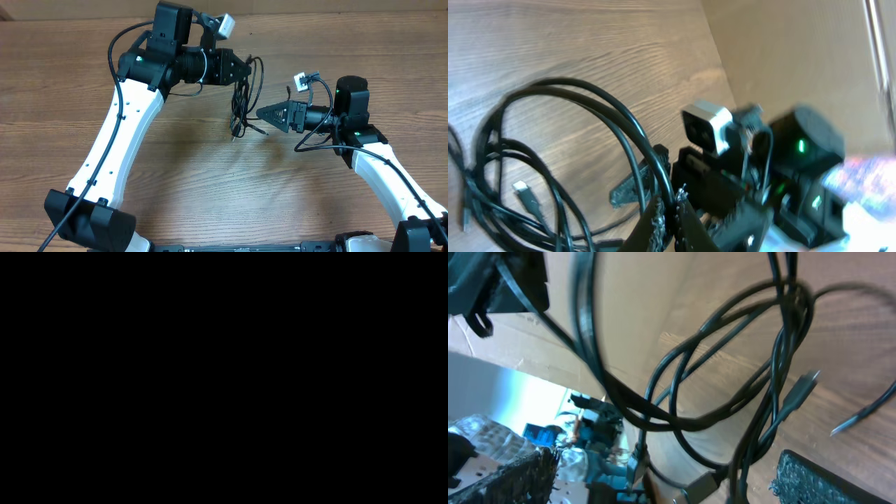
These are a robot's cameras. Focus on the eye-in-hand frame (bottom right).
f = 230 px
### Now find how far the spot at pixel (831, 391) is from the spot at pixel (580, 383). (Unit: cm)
85.4 centimeters

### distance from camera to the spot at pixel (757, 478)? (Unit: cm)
30.5 centimeters

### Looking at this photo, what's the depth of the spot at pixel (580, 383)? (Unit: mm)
915 millimeters

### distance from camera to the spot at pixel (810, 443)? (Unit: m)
0.260 meters

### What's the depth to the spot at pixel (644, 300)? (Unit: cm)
90.7 centimeters

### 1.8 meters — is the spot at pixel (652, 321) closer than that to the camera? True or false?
True

